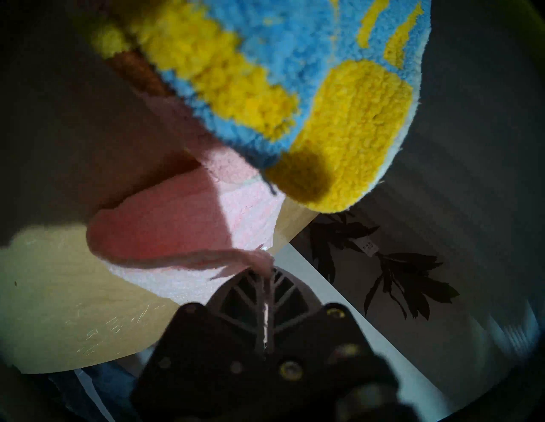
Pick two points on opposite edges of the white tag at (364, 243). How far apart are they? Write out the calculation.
Actual size: about 12.0 cm
Edge pixels: (359, 238), (375, 253)
Size in the image = sqrt((375 - 359)^2 + (253 - 238)^2) = 22 px
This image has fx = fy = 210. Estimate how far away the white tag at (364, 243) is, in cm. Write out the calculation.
Distance from the camera = focal length * actual size / size in the image = 210 * 12.0 / 22 = 114.5 cm
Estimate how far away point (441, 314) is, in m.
1.175
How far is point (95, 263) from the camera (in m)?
0.119
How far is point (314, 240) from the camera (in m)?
1.247
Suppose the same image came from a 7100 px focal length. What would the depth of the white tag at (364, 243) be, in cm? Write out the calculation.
Distance from the camera = focal length * actual size / size in the image = 7100 * 12.0 / 22 = 3872.7 cm
